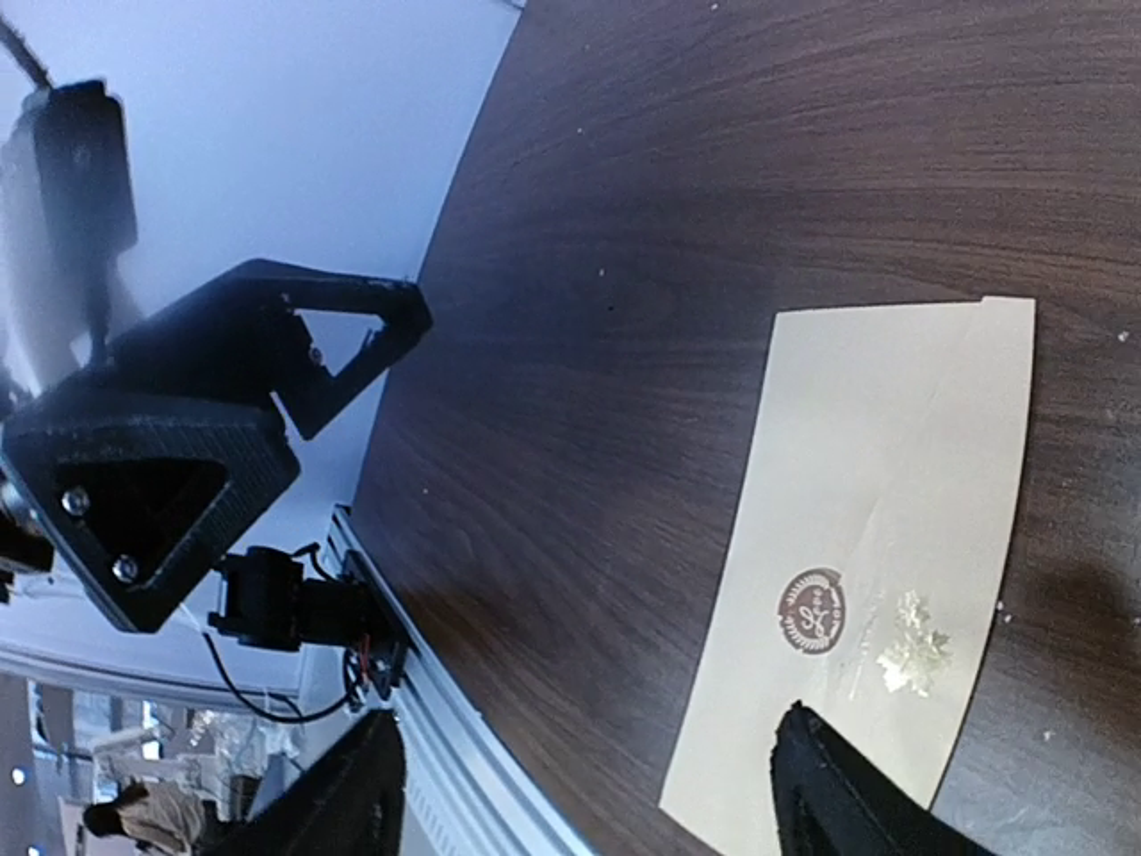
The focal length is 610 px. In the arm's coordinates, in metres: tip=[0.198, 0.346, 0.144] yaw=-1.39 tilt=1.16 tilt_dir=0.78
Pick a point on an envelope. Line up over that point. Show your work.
Envelope: pixel (865, 560)
Going straight down, the gripper lands at: (903, 694)
Gap right in the picture ~ -0.008 m
Gap up in the picture ~ 0.047 m
Picture right, in the arm's axes = (cos(yaw), sin(yaw)) = (cos(-1.39), sin(-1.39)) = (0.180, -0.984)
Picture up, in the arm's axes = (-sin(yaw), cos(yaw)) = (0.984, 0.180)
Move = gap right * picture right + gap up * picture up = -0.008 * (0.180, -0.984) + 0.047 * (0.984, 0.180) = (0.045, 0.016) m
Goal = tip + move = (0.198, 0.346) + (0.045, 0.016) = (0.243, 0.362) m
Distance to move = sqrt(0.045**2 + 0.016**2) = 0.048 m
Lined up before the move (within 0.02 m)? 0.048 >= 0.02, so no
